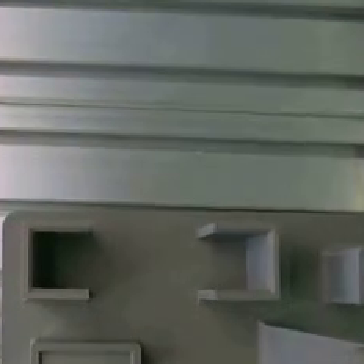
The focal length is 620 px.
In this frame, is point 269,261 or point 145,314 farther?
point 145,314

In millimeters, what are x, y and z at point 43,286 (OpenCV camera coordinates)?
(-74, 56, 325)

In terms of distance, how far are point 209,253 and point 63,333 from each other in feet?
0.30

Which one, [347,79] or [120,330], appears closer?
[120,330]

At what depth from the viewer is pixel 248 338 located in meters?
0.34

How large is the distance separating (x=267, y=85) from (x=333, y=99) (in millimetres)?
38

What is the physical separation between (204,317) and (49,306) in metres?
0.09

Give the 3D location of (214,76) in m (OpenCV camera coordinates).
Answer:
(0.017, -0.059, 0.370)

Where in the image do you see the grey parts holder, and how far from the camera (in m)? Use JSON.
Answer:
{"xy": [174, 327], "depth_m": 0.337}

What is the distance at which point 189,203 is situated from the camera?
0.35m

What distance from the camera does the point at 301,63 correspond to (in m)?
0.38

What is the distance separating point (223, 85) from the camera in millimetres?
370

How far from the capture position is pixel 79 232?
0.34 m

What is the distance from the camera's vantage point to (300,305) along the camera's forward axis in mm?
352

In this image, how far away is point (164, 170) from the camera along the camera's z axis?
356 millimetres

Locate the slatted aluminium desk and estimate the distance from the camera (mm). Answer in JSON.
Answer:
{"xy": [206, 77], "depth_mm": 369}

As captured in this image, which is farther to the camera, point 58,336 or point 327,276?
point 327,276

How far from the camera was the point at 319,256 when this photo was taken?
0.36 metres

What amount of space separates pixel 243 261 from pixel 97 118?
114 millimetres
